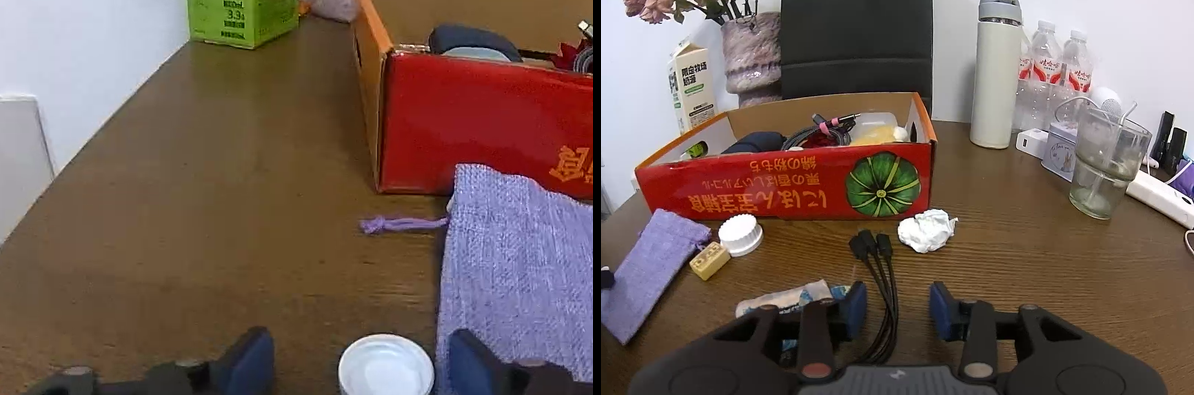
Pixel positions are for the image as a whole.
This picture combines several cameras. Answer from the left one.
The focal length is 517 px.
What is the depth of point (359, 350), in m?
0.16
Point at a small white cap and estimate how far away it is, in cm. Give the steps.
Position in the image: (385, 376)
Opposite edges: (337, 379), (433, 379)
Apparent size = 433 − 337 = 96 px
Actual size ≈ 3.0 cm
Depth = focal length × actual size / apparent size = 517 × 3.0 / 96 = 16.2 cm
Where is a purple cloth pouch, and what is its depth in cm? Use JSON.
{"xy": [547, 304], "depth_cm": 18.6}
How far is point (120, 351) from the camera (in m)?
0.17
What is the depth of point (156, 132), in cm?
28.7
